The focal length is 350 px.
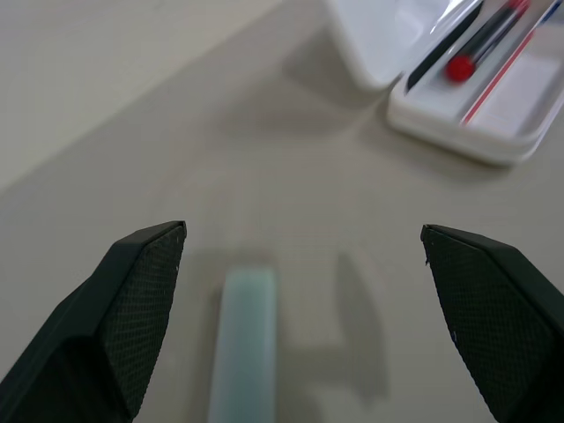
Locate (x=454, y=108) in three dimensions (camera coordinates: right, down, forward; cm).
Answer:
(10.9, -6.5, 21.4)

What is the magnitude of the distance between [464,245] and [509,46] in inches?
9.68

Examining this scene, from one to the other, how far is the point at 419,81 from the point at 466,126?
0.174ft

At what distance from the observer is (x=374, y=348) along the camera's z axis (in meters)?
0.139

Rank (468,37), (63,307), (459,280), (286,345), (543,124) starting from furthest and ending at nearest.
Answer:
1. (468,37)
2. (543,124)
3. (286,345)
4. (459,280)
5. (63,307)

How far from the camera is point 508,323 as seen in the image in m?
0.067

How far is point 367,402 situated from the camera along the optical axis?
0.127 meters

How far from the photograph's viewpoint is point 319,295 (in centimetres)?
15.7

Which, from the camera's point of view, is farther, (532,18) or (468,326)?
(532,18)

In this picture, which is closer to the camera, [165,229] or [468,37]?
[165,229]

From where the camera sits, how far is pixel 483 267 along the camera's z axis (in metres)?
0.074

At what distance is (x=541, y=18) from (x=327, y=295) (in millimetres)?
284

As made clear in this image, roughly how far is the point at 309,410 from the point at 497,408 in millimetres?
78

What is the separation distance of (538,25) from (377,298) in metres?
0.260

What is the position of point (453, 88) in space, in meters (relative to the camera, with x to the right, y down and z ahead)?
(0.116, -0.083, 0.227)

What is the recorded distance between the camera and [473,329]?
0.251 ft

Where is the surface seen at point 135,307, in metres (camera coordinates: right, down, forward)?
(-0.028, 0.019, 0.068)

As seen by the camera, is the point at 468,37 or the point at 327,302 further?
the point at 468,37

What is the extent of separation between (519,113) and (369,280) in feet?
0.479

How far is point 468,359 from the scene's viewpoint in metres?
0.077

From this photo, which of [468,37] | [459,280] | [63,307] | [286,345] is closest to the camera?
[63,307]

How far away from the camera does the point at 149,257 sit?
0.248 feet

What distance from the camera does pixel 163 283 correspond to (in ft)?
0.278
